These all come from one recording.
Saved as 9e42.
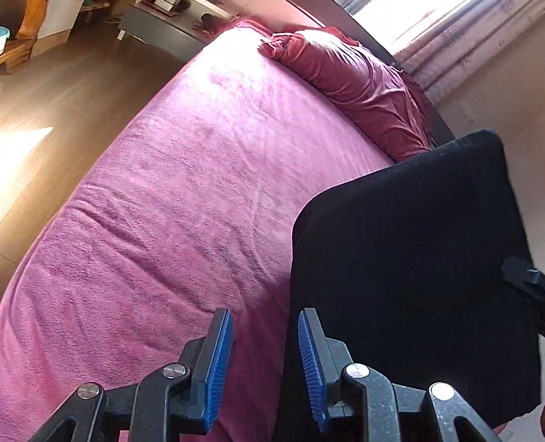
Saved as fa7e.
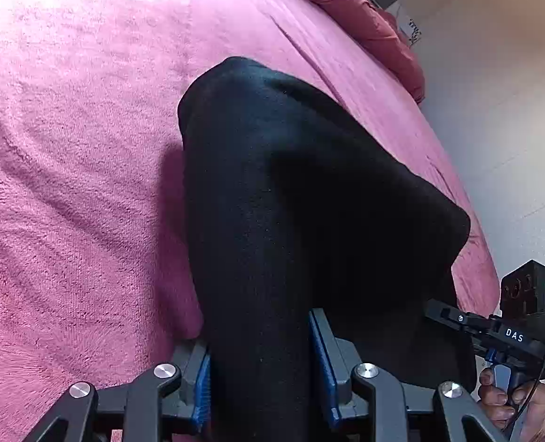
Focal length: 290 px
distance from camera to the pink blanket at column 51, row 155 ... 112 millimeters
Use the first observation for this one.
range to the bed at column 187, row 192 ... 315 millimeters
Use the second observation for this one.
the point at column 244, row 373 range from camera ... 84 millimeters
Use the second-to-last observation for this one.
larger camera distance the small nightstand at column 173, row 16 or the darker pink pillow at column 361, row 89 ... the small nightstand
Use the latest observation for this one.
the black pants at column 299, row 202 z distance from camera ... 120 millimeters
